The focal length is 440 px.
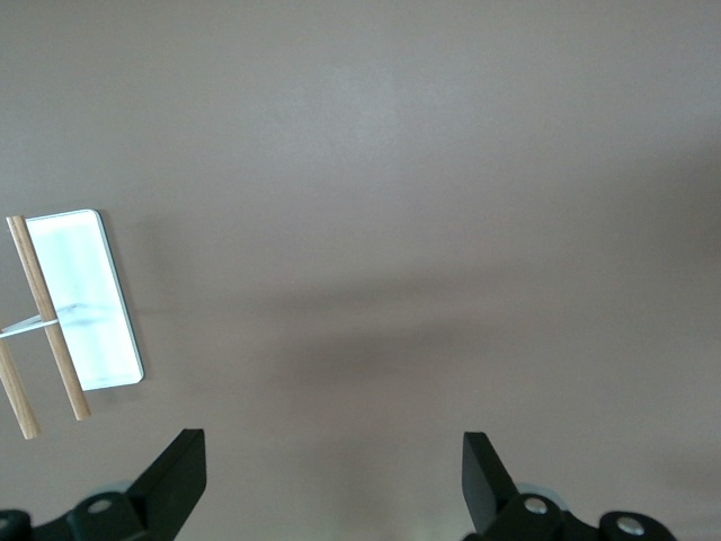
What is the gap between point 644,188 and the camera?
1.716 feet

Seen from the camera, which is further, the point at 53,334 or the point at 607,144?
the point at 607,144

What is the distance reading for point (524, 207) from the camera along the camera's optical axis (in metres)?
0.532

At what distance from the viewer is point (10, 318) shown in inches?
22.58

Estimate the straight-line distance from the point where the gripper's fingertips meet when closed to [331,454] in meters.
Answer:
0.484

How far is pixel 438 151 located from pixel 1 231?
557mm

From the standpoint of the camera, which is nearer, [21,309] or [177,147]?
[177,147]

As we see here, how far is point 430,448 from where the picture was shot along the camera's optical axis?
603mm

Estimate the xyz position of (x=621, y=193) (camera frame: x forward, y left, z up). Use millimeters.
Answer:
(525, -312, 99)

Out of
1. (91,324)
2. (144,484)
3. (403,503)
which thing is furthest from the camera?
(403,503)

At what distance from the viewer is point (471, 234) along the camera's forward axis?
540 mm

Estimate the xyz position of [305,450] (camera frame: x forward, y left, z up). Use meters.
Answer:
(0.607, 0.081, -0.244)

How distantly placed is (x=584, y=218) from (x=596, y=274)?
74mm

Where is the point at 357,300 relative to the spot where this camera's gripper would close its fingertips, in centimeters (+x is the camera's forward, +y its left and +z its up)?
(39.6, -0.2, 3.0)

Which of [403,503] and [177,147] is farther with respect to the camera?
[403,503]

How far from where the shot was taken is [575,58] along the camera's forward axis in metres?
0.495

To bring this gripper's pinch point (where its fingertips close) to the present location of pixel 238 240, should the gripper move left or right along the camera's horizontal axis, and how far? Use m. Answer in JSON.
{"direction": "left", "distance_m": 0.147}

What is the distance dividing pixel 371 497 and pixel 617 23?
675 millimetres

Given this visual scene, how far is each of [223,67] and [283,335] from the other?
33.3cm

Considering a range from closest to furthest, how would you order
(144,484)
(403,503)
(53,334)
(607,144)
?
(144,484) < (53,334) < (607,144) < (403,503)

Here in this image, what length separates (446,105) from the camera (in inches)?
20.03

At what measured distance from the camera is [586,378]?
57.6cm

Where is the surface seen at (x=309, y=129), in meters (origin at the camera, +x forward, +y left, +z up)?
(0.518, 0.065, 0.174)

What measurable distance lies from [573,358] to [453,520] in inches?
11.42

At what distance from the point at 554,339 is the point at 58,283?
0.645 m

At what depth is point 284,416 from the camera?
0.597 metres

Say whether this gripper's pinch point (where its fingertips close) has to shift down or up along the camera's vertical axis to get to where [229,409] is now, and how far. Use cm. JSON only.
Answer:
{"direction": "down", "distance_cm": 12.2}
